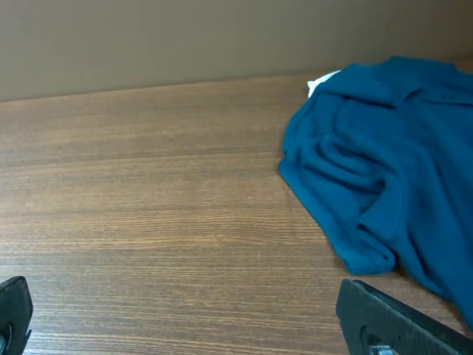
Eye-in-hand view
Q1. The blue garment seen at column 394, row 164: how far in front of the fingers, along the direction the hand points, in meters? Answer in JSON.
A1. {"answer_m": 0.211}

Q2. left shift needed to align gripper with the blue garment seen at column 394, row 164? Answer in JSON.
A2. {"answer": false}

